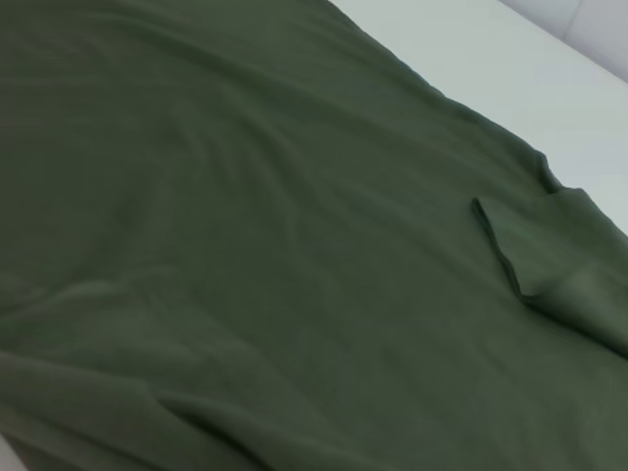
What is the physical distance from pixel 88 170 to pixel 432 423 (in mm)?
199

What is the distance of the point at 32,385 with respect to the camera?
280mm

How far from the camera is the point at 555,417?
36.9 centimetres

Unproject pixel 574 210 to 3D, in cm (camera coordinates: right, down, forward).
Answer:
(16.7, -1.6, 53.9)

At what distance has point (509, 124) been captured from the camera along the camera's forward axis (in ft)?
2.247

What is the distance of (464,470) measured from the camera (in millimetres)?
321

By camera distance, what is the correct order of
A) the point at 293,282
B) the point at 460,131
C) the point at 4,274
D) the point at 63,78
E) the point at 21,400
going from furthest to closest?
1. the point at 460,131
2. the point at 63,78
3. the point at 293,282
4. the point at 4,274
5. the point at 21,400

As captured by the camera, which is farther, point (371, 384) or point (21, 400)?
point (371, 384)

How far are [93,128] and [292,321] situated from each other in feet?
0.524

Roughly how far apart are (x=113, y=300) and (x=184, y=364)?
0.041m

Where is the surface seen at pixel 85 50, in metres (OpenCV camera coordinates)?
(-0.136, -0.111, 0.513)

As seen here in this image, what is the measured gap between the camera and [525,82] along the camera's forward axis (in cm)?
80.2

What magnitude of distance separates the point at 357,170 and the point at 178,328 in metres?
0.206

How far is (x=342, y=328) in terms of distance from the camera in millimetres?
370

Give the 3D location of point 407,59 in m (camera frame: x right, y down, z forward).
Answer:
(0.081, -0.154, 0.731)

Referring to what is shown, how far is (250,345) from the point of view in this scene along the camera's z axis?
1.111 ft

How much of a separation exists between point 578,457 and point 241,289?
0.158 metres

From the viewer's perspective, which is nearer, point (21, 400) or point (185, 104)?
point (21, 400)

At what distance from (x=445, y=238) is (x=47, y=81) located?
0.764ft

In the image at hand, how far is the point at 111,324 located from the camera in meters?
0.321

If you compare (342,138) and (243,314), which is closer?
(243,314)

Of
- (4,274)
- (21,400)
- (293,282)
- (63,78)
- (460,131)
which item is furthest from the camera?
(460,131)

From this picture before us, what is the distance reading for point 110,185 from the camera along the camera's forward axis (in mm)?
402
